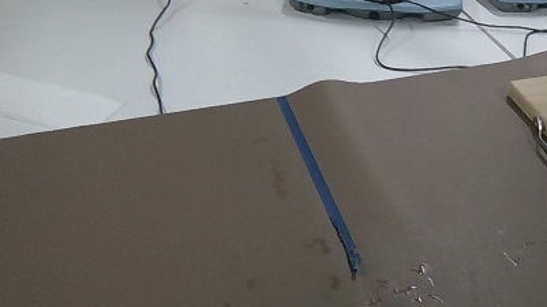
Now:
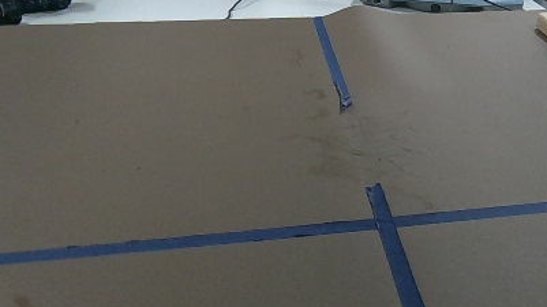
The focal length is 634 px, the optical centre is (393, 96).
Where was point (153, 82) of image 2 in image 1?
[132, 247]
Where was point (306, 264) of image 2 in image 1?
out of view
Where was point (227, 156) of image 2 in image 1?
out of view
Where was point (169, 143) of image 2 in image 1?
out of view
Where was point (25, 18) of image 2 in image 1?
out of view
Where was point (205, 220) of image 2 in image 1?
out of view
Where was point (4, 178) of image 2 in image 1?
out of view
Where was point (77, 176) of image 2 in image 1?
out of view
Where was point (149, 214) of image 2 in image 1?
out of view
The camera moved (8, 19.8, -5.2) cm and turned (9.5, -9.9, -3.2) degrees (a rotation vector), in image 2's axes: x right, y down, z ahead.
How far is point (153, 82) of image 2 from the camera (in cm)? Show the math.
Match in image 1: (132, 247)
Lens distortion: small
With the camera's turn undone = (132, 247) rotated by (-9.5, 9.9, 3.2) degrees = (232, 340)
Parallax in y = 340 - 82 = 258 px
Pixels from centre = 340 - 96 = 244 px
Depth = (focal length * move down - pixels from centre * move ahead) / parallax = (634 * 19.8 - 244 * (-5.2)) / 258 = (12553.2 - (-1268.8)) / 258 = 13822 / 258 = 53.6 cm
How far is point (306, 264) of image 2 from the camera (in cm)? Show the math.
Match in image 1: out of view, so can't triangulate
Estimated depth: about 32.7 cm
